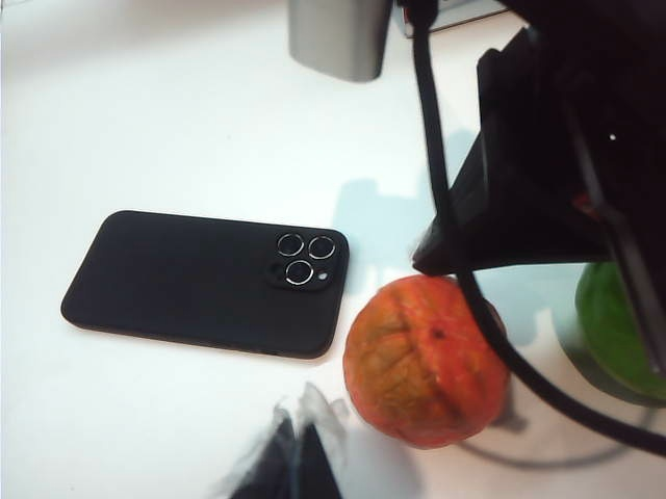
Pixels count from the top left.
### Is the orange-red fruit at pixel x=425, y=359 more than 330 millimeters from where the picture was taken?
No

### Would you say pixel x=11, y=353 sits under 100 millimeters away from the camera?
No

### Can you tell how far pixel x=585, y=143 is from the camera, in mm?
117 millimeters

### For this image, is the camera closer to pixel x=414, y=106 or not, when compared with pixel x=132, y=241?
No

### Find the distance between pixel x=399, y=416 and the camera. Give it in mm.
184 millimeters

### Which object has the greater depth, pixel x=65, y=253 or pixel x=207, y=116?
Pixel x=207, y=116

